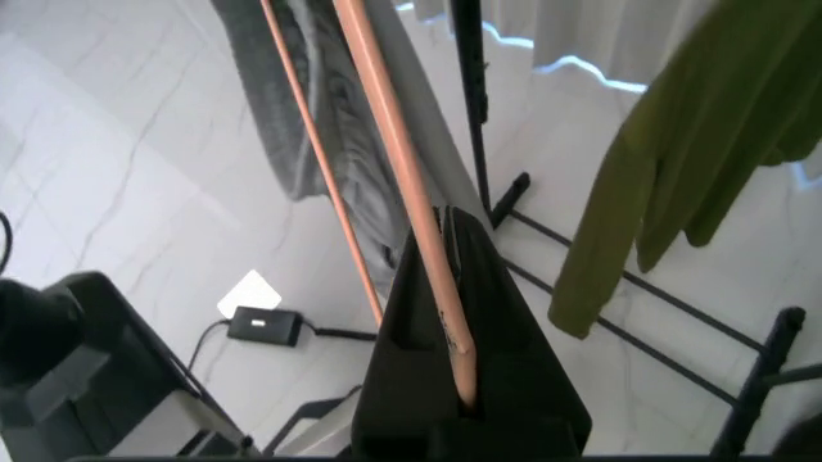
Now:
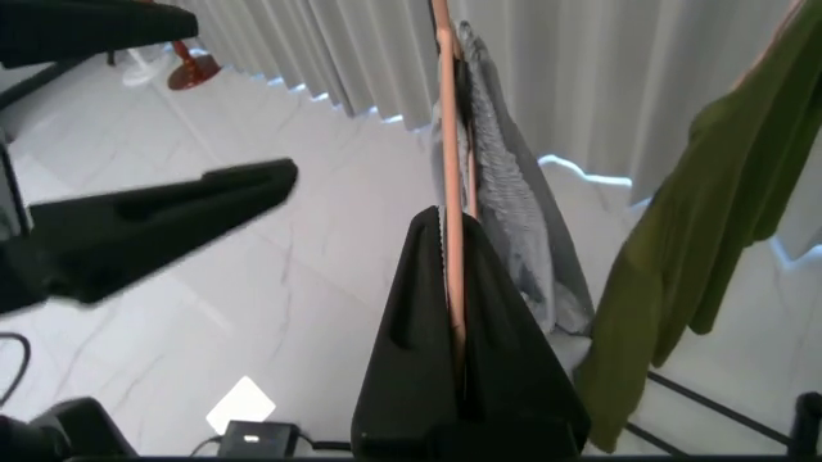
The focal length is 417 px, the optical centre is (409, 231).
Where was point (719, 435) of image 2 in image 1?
[694, 339]
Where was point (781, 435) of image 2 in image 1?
[755, 343]
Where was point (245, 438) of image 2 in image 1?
[253, 322]
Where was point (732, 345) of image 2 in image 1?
[727, 261]
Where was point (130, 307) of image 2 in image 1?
[135, 197]
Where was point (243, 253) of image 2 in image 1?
[245, 147]
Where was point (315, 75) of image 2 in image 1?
out of view
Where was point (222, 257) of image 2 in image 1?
[224, 151]
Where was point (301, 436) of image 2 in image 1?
[304, 323]
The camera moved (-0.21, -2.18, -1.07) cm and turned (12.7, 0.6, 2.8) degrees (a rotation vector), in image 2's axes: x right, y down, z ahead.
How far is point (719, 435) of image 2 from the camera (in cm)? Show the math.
In image 1: (694, 339)
Lens distortion: small
With the camera's turn undone = (694, 339) rotated by (-12.7, -0.6, -2.8) degrees = (719, 428)
Shift in y = 428 − 435 = -7 px, too small to triangulate
Depth ≈ 92.1 cm
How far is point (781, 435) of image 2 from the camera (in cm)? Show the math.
In image 1: (755, 343)
Lens distortion: small
With the camera's turn undone = (755, 343) rotated by (-12.7, -0.6, -2.8) degrees = (784, 429)
Shift in y = 429 − 435 = -6 px, too small to triangulate
Depth ≈ 89.5 cm
